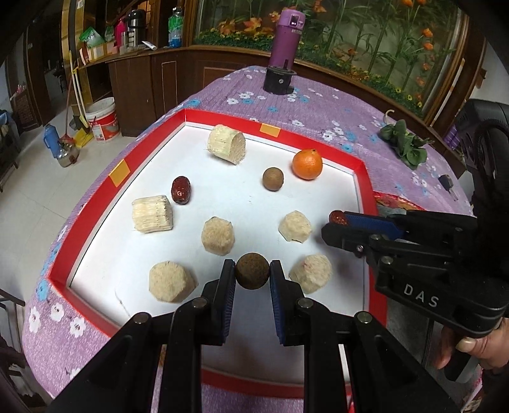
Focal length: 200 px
Which is further into the scene, the brown round fruit near 273,179 or the red-rimmed white tray near 366,178?
The red-rimmed white tray.

Quick check: width of the brown round fruit near 273,179?
About 21 millimetres.

What's farther from the viewpoint: the black holder near 280,79 or the red date near 180,190?
The black holder.

